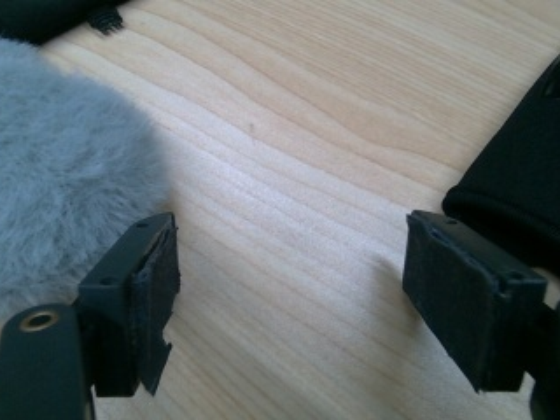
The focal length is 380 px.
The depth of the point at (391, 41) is 16.0 centimeters.
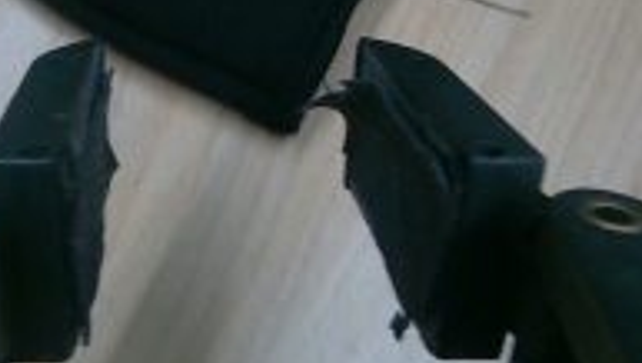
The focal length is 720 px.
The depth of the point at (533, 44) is 18.2 centimeters.
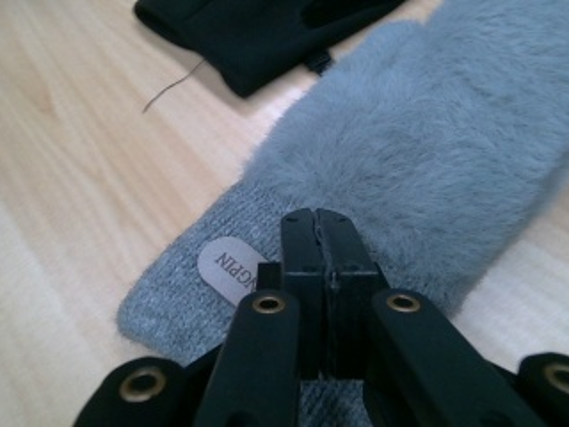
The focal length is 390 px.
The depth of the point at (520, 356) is 12.3 centimeters.
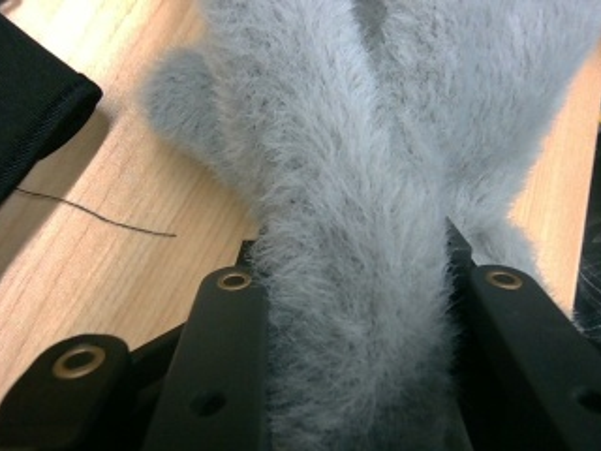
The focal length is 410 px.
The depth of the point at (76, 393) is 5.4 centimeters.
